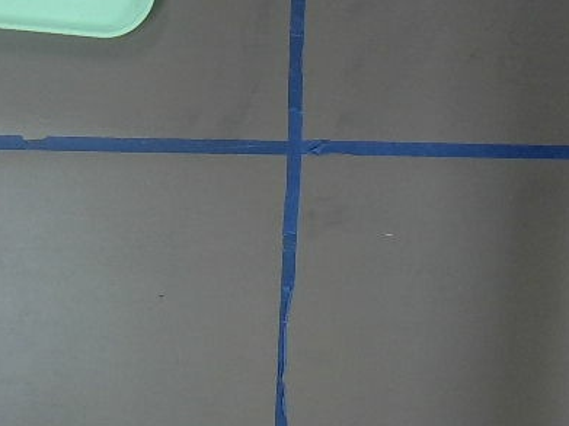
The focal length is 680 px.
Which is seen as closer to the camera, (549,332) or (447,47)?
(447,47)

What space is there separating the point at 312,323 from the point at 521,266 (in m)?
0.162

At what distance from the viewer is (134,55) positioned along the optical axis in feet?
1.529

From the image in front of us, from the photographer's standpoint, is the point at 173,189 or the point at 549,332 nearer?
the point at 173,189

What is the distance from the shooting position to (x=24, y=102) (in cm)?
45.9

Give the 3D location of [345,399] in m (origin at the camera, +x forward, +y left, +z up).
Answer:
(0.512, -0.046, -0.142)

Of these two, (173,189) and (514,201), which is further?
(514,201)

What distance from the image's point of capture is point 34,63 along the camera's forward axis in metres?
0.458

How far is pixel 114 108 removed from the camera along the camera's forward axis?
1.534 ft

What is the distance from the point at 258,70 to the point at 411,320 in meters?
0.215

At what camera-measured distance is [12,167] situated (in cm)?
46.2

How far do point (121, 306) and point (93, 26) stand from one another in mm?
196

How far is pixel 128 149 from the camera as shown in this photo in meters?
0.472

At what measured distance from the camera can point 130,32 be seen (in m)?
0.464

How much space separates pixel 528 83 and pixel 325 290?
0.678 feet

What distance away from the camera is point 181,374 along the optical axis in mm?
493

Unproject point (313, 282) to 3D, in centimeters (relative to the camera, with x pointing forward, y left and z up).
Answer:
(49.9, -2.1, -5.2)

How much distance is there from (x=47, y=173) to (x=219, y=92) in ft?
0.438

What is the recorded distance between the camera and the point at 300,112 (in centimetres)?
48.5

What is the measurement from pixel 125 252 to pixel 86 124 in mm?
94

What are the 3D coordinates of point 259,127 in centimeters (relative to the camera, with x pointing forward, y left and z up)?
(48.2, 1.8, 6.0)
